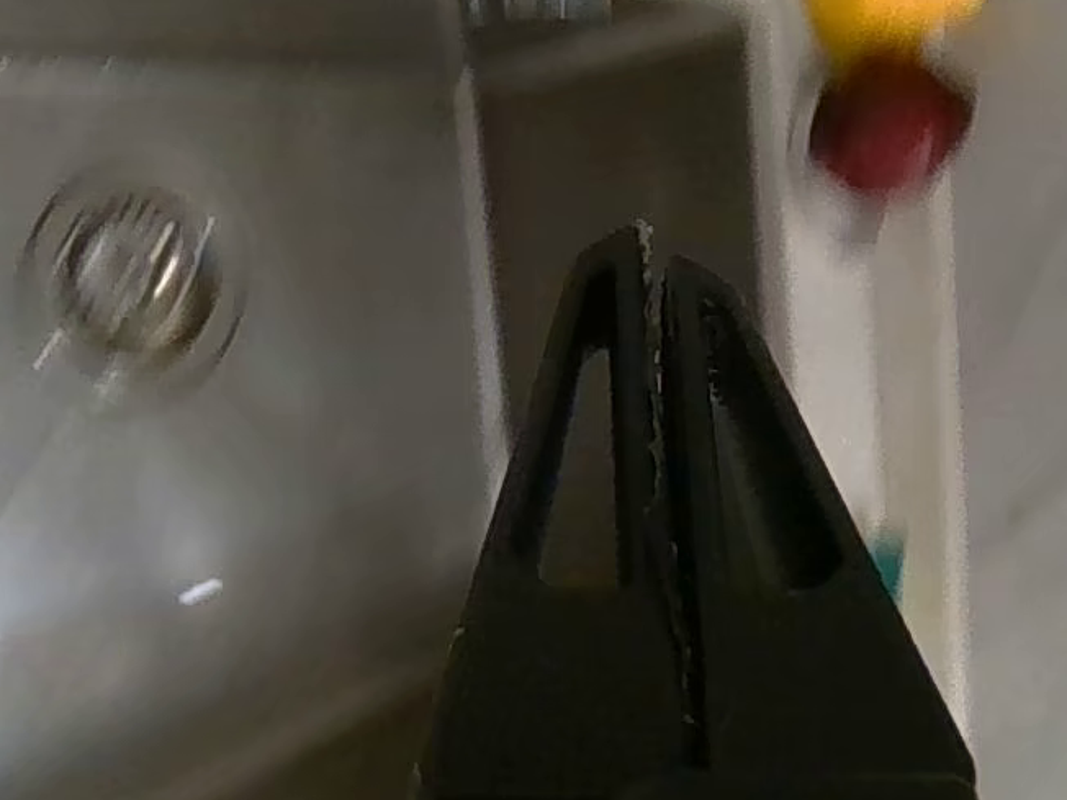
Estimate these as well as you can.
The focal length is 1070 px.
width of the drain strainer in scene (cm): 10.7
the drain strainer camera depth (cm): 53.7
